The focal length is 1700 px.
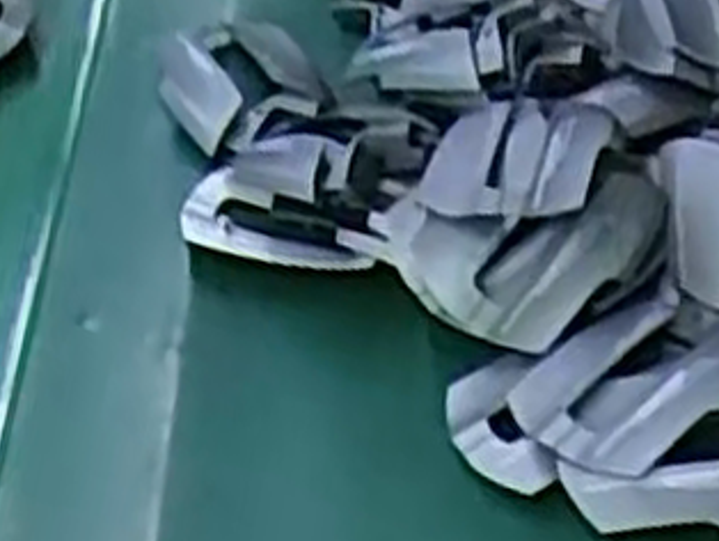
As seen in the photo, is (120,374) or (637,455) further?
(120,374)

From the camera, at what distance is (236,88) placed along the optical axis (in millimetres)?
625

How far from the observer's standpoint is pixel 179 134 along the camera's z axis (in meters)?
0.612

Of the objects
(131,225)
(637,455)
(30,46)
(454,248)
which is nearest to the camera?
(637,455)

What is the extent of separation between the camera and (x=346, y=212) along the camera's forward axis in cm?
54.8

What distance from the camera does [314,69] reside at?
63.5cm

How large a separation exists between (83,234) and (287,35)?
11.9 cm

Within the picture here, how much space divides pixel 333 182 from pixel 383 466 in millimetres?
93

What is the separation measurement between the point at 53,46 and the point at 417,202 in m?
0.218

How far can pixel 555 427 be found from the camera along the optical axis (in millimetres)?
476

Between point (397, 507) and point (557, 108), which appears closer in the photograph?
point (397, 507)

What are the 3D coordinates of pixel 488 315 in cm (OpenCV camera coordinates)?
(3.9, 1.3, 51.4)

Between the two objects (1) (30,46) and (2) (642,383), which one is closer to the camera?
(2) (642,383)

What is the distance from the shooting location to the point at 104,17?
26.99 inches

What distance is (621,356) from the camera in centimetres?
49.4

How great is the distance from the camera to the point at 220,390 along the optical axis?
53.2cm

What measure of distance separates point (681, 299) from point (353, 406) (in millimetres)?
105

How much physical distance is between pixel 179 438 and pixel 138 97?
162 millimetres

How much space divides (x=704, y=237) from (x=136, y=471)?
18.9 centimetres

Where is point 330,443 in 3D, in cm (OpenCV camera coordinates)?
(-0.9, 5.2, 51.5)

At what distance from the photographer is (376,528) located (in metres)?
0.491

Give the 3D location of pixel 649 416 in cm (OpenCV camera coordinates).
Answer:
(8.1, 4.1, 47.3)

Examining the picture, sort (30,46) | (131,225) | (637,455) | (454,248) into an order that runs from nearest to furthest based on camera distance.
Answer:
(637,455)
(454,248)
(131,225)
(30,46)
